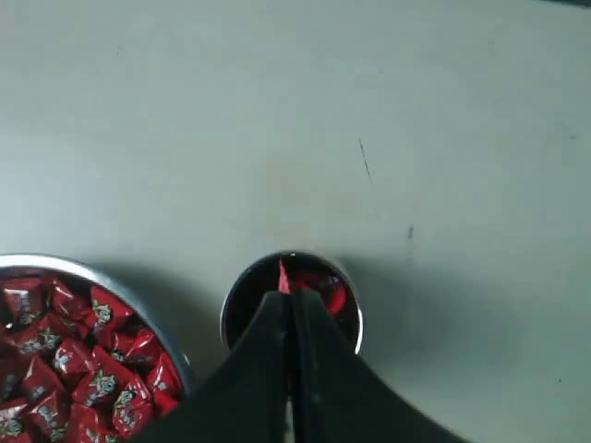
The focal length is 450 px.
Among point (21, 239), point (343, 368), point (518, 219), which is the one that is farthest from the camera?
point (21, 239)

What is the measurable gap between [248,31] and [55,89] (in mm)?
142

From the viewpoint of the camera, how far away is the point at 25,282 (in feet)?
0.909

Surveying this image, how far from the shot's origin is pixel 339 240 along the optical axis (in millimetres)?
284

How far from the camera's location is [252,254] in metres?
0.288

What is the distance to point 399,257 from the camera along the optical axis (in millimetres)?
279

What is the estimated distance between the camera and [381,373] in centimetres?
26.9

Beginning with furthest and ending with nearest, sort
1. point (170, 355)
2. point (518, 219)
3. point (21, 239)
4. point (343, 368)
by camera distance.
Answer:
point (21, 239) → point (518, 219) → point (170, 355) → point (343, 368)

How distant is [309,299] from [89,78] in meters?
0.281

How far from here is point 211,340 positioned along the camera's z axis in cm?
28.2

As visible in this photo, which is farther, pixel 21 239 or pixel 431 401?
pixel 21 239

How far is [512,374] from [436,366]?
0.042 metres

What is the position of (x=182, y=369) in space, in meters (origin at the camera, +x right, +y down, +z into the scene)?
(-0.059, 0.090, 0.244)

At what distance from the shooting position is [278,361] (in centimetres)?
8.2

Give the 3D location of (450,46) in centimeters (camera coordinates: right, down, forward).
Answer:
(10.2, -10.2, 30.0)

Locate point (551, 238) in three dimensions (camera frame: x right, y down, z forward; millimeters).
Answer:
(153, 22, 273)

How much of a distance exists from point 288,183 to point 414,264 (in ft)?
0.305

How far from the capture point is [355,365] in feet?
0.266

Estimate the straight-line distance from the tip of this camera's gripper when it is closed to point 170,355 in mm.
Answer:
153

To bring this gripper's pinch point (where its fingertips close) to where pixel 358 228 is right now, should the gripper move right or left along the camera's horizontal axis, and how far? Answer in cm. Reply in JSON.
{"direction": "right", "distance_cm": 4.1}

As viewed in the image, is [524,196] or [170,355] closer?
[170,355]

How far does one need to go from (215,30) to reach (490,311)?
0.836 feet

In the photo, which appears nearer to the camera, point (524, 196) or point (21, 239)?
point (524, 196)

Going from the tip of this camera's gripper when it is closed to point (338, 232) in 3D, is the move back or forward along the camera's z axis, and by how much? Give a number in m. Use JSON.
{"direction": "forward", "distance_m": 0.165}

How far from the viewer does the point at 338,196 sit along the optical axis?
28.9cm

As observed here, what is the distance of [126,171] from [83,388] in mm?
135

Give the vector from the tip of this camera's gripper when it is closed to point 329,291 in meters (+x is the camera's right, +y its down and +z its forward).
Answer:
(0.018, 0.012, 0.100)
